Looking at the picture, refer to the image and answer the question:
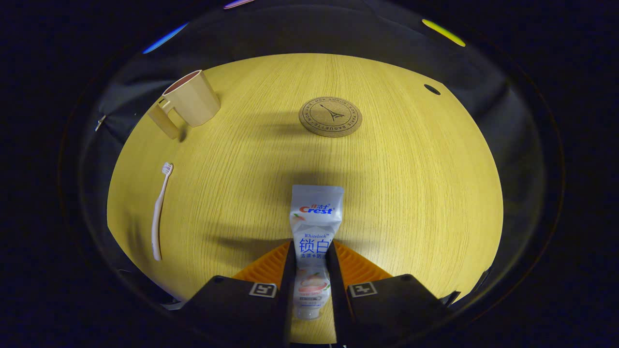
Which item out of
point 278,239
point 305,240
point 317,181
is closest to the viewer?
point 305,240

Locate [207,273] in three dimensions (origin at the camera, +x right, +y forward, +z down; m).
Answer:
(-0.125, 0.124, 0.131)

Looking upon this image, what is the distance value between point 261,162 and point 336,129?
0.366 ft

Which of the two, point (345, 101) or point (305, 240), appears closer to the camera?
point (305, 240)

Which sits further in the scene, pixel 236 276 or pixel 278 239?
pixel 278 239

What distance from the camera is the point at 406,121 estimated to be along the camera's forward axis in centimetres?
21.6

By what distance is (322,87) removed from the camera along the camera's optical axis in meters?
0.25

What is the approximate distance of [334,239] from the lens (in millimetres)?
146

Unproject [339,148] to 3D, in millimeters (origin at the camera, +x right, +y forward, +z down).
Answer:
(37, 189, -42)

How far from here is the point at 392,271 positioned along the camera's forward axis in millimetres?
126

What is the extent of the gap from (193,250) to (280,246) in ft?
0.41

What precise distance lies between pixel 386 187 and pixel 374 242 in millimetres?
72

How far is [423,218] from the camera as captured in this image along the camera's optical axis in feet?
0.49

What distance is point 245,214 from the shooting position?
0.16 metres

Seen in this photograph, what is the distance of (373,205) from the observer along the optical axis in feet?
0.52

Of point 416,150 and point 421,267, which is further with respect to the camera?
point 416,150

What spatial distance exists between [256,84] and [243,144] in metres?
0.18

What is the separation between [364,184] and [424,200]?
3.50 inches

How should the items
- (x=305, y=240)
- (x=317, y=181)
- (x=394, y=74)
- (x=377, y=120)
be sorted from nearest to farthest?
(x=305, y=240), (x=317, y=181), (x=377, y=120), (x=394, y=74)

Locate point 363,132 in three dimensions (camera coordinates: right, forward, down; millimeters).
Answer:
(76, 201, -73)

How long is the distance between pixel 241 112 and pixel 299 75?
165mm

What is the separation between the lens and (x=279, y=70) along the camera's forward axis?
0.28 m

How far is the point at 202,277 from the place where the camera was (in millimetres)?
120
